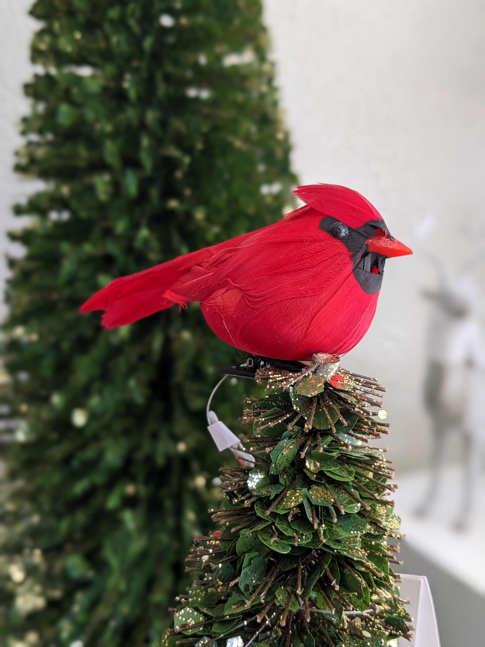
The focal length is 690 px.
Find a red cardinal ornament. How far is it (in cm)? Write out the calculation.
Position in the image: (275, 280)
Opposite edges: (83, 311), (409, 252)
Size in the image = √((409 - 83)² + (311 - 252)²) = 331 px
Actual size ≈ 14.0 cm
Distance = focal length · actual size / size in the image = 690 · 14.0 / 331 = 29.2 cm
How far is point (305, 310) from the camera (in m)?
0.285
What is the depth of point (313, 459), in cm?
28.8
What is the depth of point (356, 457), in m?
0.291
